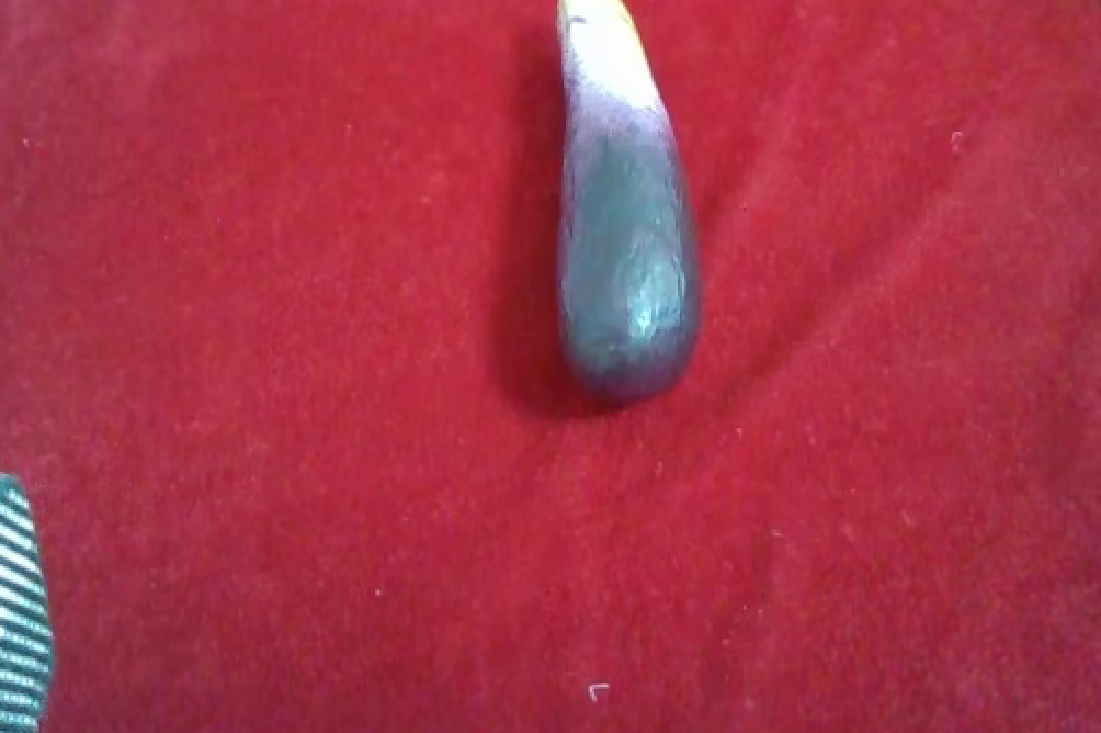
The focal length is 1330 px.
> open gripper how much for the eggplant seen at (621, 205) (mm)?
37 mm
